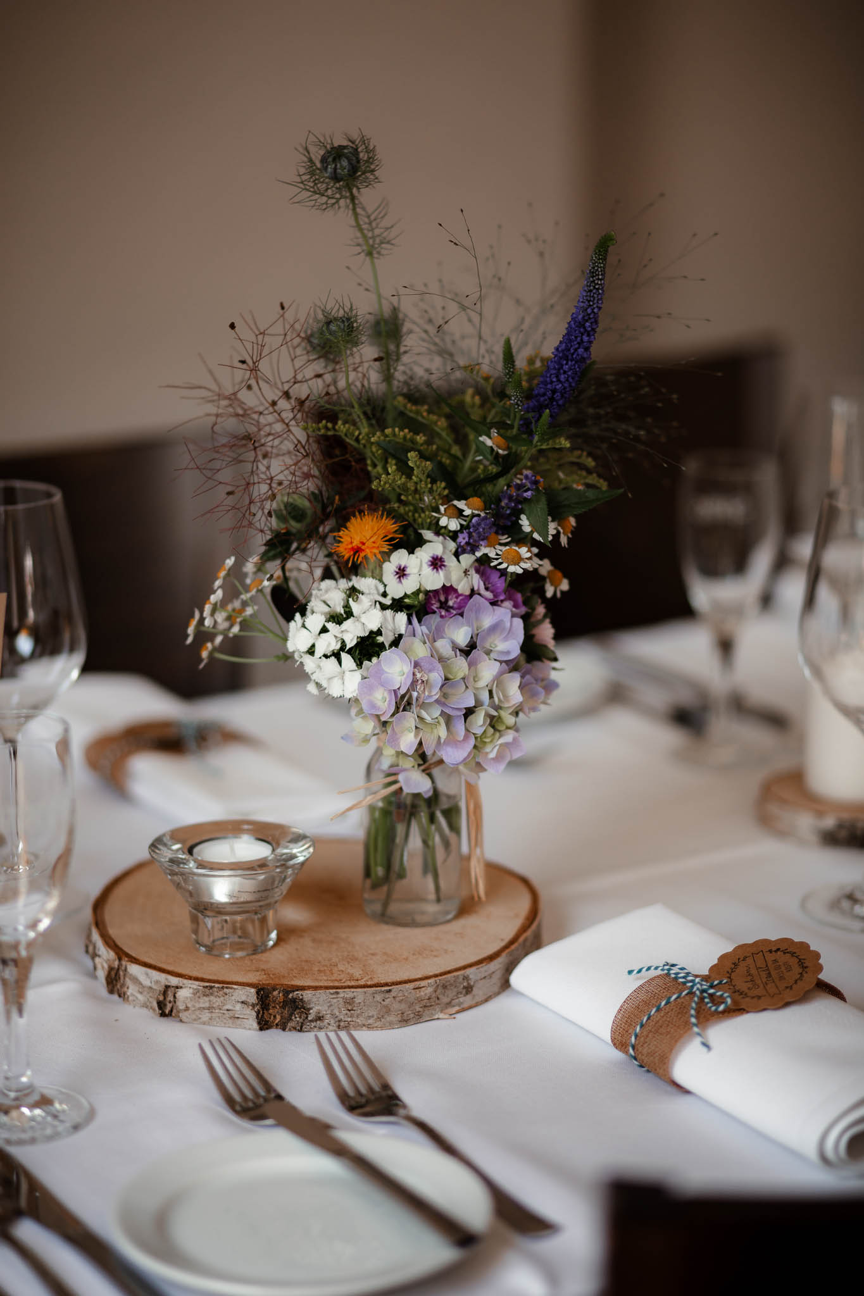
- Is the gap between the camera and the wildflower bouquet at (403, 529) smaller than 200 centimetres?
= yes
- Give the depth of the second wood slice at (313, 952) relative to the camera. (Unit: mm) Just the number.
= 926
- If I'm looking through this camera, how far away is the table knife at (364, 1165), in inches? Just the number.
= 30
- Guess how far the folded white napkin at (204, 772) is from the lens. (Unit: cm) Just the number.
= 117
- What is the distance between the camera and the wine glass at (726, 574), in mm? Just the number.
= 1294
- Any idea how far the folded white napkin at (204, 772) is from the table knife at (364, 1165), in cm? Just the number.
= 45
